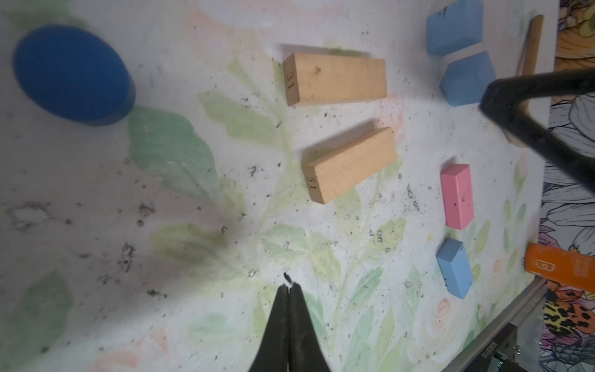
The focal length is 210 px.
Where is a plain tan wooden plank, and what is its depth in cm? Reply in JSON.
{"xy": [339, 169], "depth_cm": 13.5}
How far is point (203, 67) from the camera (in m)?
0.11
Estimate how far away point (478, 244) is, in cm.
27.8
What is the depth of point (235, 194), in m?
0.12
